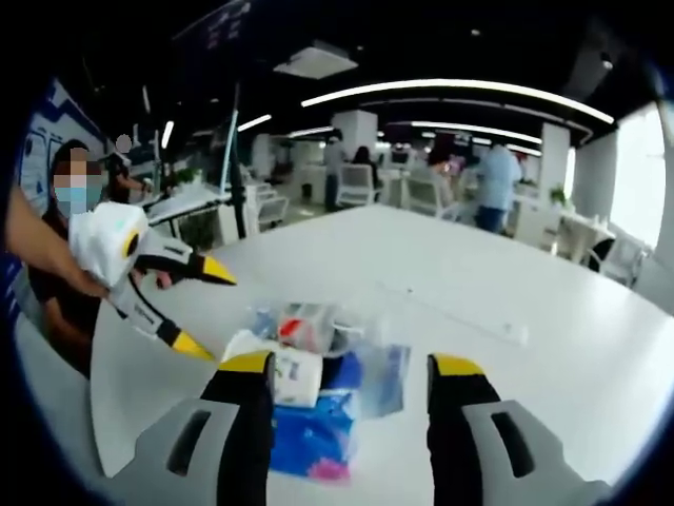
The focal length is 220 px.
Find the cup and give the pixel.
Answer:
(280,364)

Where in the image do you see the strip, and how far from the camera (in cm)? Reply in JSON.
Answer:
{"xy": [463, 316], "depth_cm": 33.2}

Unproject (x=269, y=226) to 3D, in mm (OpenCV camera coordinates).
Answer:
(-896, -340, 2418)

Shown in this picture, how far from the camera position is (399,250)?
0.58 meters

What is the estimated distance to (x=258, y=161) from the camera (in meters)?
4.28

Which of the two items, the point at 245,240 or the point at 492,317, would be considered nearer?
the point at 492,317

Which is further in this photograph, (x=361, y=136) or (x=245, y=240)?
(x=361, y=136)

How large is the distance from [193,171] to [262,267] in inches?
110.40

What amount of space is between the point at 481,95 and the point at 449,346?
5.00 meters

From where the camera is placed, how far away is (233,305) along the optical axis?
0.35m

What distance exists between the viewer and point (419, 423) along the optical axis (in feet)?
0.58

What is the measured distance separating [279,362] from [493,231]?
267.5cm

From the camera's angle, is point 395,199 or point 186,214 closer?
point 186,214

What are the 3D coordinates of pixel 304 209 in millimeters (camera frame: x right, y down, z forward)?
(-785, -854, 3971)

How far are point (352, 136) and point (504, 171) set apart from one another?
3.49m

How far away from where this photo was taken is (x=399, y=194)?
3.28m

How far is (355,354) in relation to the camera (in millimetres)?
256

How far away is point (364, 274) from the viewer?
463 mm

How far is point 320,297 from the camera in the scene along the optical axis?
388mm
